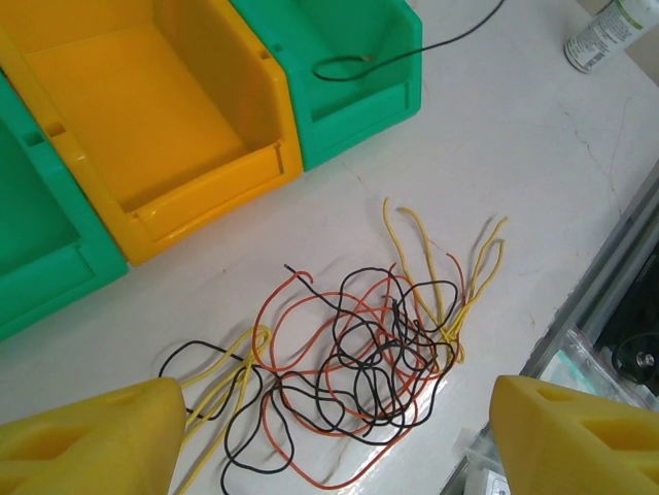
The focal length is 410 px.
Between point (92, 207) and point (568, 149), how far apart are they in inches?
16.91

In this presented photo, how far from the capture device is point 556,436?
6.7cm

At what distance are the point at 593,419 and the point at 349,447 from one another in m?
0.21

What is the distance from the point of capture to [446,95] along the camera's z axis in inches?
15.03

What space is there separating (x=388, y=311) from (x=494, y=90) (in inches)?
10.52

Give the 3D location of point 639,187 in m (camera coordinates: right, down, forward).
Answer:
(0.333, -0.064, 0.431)

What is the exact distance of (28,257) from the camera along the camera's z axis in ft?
0.74

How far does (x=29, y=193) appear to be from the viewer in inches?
9.30

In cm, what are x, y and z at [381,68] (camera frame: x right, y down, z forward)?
(4.1, -14.1, 31.9)

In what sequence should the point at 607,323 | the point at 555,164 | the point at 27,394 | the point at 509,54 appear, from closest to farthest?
1. the point at 27,394
2. the point at 607,323
3. the point at 555,164
4. the point at 509,54

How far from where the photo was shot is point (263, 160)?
0.807 ft

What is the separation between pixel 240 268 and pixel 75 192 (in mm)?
108

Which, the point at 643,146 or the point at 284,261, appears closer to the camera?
the point at 284,261

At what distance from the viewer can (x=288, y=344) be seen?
0.26 m

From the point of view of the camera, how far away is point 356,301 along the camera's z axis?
0.908ft

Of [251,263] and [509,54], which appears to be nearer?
[251,263]

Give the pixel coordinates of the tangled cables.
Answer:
(349, 361)

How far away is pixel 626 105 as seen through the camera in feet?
1.55
